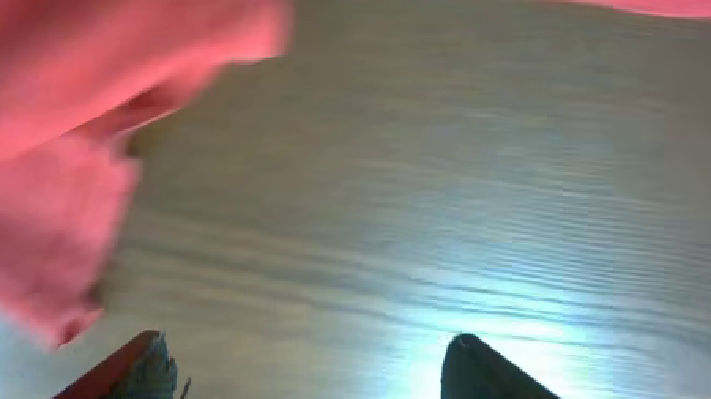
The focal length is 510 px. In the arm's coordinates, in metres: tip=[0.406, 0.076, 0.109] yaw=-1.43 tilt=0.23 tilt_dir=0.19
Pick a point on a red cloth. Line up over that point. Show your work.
Red cloth: at (29, 16)
Spot straight below the gripper: (310, 200)
Gap right in the picture ~ -0.106 m
Gap up in the picture ~ 0.072 m
Picture right, in the arm's axes = (cos(yaw), sin(yaw)) = (cos(-1.43), sin(-1.43)) = (0.140, -0.990)
Picture up, in the arm's axes = (-sin(yaw), cos(yaw)) = (0.990, 0.140)
Move = gap right * picture right + gap up * picture up = -0.106 * (0.140, -0.990) + 0.072 * (0.990, 0.140) = (0.056, 0.115) m
Goal = tip + move = (0.406, 0.076) + (0.056, 0.115) = (0.462, 0.191) m
Length of the move = sqrt(0.056**2 + 0.115**2) = 0.128 m
Lined up before moving (within 0.02 m)? 0.128 >= 0.02, so no
